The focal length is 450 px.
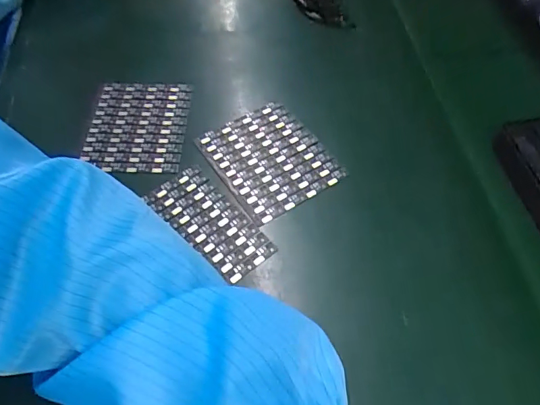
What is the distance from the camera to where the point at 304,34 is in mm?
457

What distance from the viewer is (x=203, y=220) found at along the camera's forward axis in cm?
33.0

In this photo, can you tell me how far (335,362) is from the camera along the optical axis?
23.2 cm

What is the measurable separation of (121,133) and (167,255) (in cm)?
18.1

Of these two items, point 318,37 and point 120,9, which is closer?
point 318,37

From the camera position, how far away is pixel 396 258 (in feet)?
1.00

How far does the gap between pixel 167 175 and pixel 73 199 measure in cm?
11.4

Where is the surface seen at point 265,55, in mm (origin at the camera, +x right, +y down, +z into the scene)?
(-4, -148, 456)

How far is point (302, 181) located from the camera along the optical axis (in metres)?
0.35

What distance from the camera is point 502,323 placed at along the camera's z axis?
283 mm

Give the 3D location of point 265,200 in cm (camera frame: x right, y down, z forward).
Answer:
(-0.3, -0.1, 33.8)

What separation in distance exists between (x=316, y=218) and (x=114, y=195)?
14.4 cm

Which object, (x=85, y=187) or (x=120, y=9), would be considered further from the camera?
(x=120, y=9)

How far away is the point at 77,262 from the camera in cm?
22.6

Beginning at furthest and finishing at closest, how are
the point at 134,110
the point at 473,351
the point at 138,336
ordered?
the point at 134,110 → the point at 473,351 → the point at 138,336

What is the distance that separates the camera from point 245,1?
513 mm

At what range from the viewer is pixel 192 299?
8.58 inches

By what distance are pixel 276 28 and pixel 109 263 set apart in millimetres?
321

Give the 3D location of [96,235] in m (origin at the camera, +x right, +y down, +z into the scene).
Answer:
(-0.090, 0.017, 0.235)

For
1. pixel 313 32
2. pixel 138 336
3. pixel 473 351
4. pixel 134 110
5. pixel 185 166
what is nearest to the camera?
pixel 138 336

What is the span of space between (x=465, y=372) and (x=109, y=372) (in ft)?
0.67

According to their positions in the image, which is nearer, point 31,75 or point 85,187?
point 85,187

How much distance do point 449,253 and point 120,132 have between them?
0.906 ft
